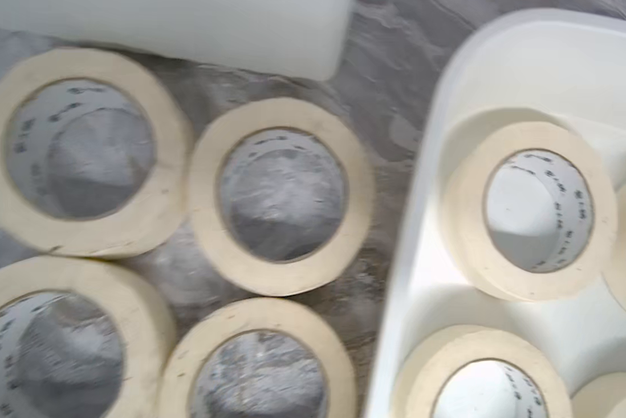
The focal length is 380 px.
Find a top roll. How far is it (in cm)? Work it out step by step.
Position in the image: (537, 151)
Opposite edges: (529, 121), (529, 300)
Size in the image = 300 − 121 = 179 px
True size ≈ 11.4 cm
Depth = focal length × true size ÷ size in the image = 380 × 11.4 ÷ 179 = 24.2 cm
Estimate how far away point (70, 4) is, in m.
0.215
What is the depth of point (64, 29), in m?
0.242
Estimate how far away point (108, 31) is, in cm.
23.9
